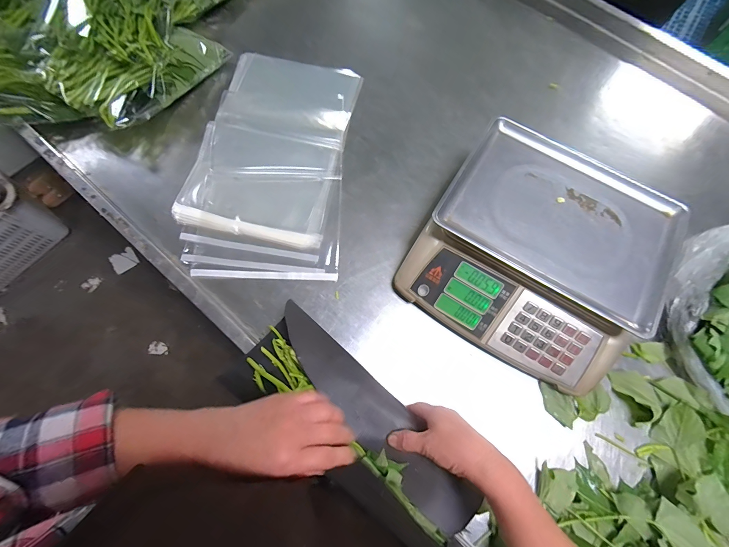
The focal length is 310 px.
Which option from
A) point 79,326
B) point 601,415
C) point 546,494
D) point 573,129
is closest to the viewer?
point 546,494

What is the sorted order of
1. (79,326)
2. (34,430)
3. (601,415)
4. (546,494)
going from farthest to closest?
(79,326) > (601,415) > (546,494) > (34,430)

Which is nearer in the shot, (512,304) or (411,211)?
(512,304)

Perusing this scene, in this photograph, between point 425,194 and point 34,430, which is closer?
point 34,430

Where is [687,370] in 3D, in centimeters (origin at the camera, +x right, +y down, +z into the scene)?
(51.5, 15.5, 50.1)

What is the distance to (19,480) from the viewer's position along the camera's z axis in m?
0.232

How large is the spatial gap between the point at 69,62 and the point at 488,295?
2.780ft

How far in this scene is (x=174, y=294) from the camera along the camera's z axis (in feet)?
4.294

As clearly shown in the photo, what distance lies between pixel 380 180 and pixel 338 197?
93 millimetres

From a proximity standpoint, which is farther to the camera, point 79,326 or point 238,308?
point 79,326

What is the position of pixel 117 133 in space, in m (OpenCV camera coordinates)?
(-0.505, -0.286, 0.640)

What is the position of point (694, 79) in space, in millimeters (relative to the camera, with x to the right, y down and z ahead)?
(749, -440, 711)

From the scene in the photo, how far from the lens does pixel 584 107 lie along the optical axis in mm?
698

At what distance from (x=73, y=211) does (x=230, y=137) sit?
3.869 ft

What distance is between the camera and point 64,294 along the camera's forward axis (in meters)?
1.217

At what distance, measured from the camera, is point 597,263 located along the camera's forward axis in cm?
46.5

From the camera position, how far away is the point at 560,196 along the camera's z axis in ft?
1.645

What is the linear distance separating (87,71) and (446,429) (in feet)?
2.768

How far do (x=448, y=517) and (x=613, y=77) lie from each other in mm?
940

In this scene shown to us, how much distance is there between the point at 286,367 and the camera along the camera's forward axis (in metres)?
0.442

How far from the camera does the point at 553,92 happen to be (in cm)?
70.4

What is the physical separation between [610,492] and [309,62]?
3.207ft

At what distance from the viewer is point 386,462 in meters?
0.354
